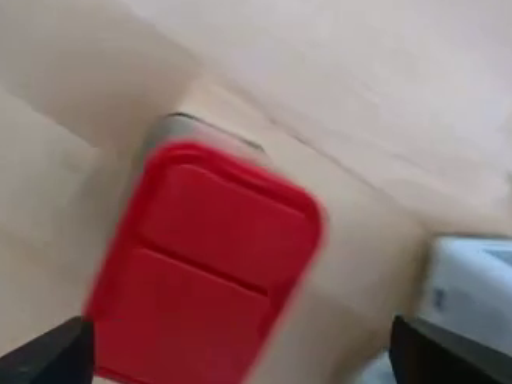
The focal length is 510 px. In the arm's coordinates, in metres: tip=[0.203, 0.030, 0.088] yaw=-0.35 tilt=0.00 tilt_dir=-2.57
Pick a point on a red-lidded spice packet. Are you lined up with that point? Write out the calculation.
Red-lidded spice packet: at (204, 272)
Where the gripper would land: (247, 289)
Offset right in the picture ≈ -0.012 m
Offset up in the picture ≈ 0.005 m
Picture right, in the arm's axes = (cos(yaw), sin(yaw)) = (cos(-0.35), sin(-0.35)) = (0.939, -0.343)
Picture up, in the arm's axes = (-sin(yaw), cos(yaw)) = (0.343, 0.939)
Move = offset right × picture right + offset up × picture up = -0.012 × (0.939, -0.343) + 0.005 × (0.343, 0.939) = (-0.010, 0.009) m
New position = tip + move = (0.203, 0.030) + (-0.010, 0.009) = (0.193, 0.039) m
Distance to move = √((-0.010)² + 0.009²) = 0.013 m
Lined up (within 0.02 m)? 0.013 < 0.02, so yes
